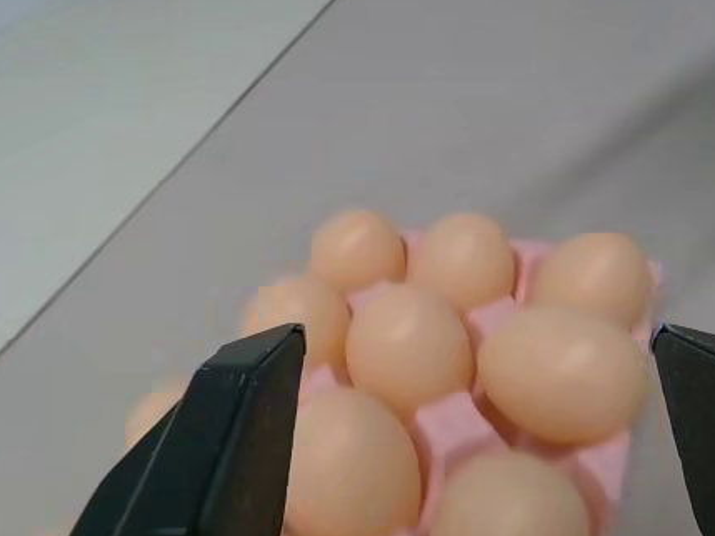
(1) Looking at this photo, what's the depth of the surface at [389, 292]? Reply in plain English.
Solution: The camera is 0.208 m from the surface at [389, 292].
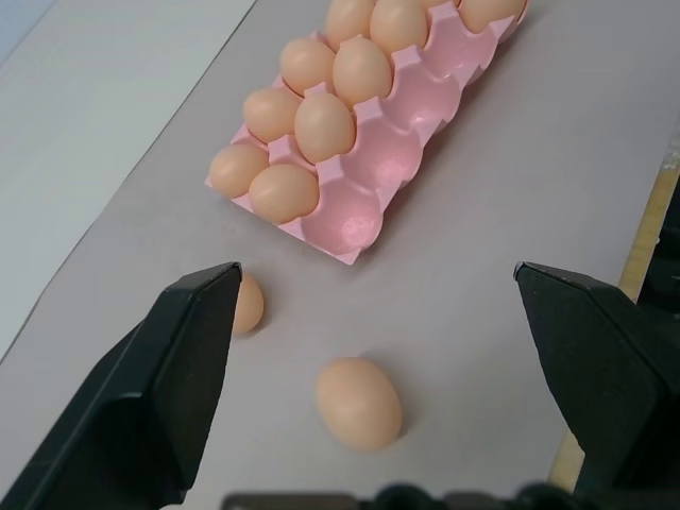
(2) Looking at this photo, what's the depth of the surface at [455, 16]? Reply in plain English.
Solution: The camera is 0.274 m from the surface at [455, 16].
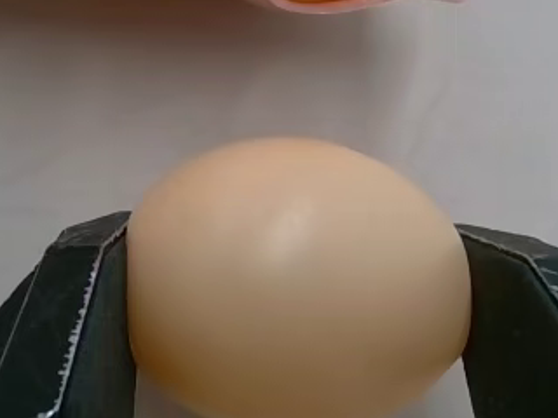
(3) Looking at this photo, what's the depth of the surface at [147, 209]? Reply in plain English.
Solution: The camera is 0.091 m from the surface at [147, 209].
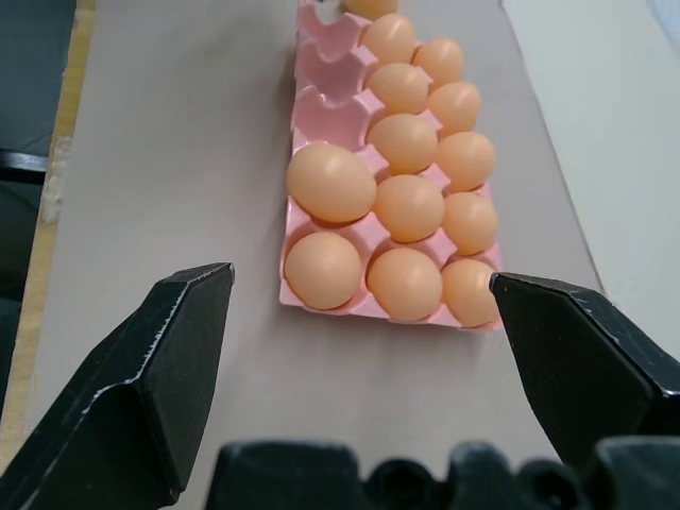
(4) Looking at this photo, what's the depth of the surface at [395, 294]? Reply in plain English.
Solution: The camera is 0.212 m from the surface at [395, 294].
